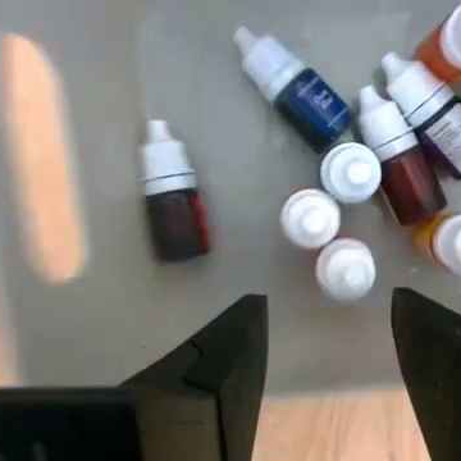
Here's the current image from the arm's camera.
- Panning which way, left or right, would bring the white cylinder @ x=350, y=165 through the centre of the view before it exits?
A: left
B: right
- B: right
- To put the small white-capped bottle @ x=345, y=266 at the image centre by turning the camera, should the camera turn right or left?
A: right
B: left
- A: right
